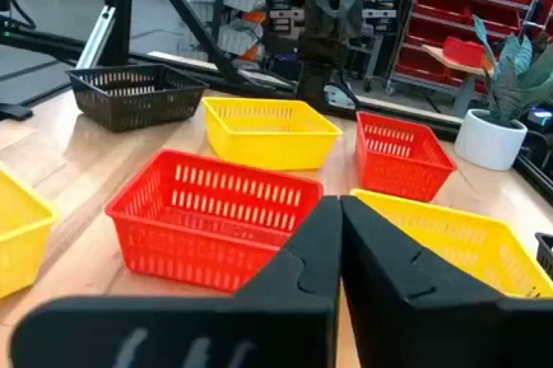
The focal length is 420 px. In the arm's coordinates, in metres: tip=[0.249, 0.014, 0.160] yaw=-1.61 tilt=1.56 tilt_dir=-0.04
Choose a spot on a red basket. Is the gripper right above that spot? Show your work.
Red basket: at (207, 213)
Where the gripper would land: below the picture
Error right in the picture ≈ -0.064 m
Error up in the picture ≈ 0.239 m
Picture right, in the arm's axes = (cos(yaw), sin(yaw)) = (cos(-1.61), sin(-1.61)) = (-0.039, -0.999)
Picture up, in the arm's axes = (-sin(yaw), cos(yaw)) = (0.999, -0.039)
Move = error right × picture right + error up × picture up = -0.064 × (-0.039, -0.999) + 0.239 × (0.999, -0.039) = (0.241, 0.055) m
Goal = tip + move = (0.249, 0.014) + (0.241, 0.055) = (0.490, 0.069) m
Length of the move = √(0.241² + 0.055²) = 0.247 m
Lined up (within 0.02 m)? 0.247 ≥ 0.02, so no
